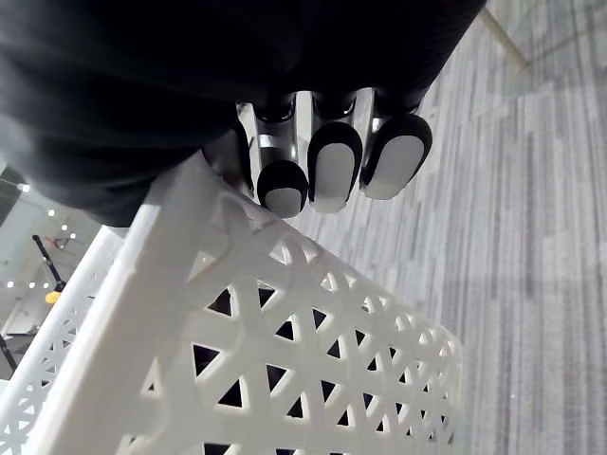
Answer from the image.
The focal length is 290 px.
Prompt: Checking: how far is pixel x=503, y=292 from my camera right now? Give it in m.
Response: 0.647 m

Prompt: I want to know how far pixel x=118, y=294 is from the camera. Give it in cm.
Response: 5.2 cm

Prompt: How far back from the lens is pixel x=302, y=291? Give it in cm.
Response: 9.3 cm

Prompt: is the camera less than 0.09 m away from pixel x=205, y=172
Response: Yes

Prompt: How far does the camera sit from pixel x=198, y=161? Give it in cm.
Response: 6.6 cm

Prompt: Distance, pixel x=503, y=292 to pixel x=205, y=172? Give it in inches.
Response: 30.4 in

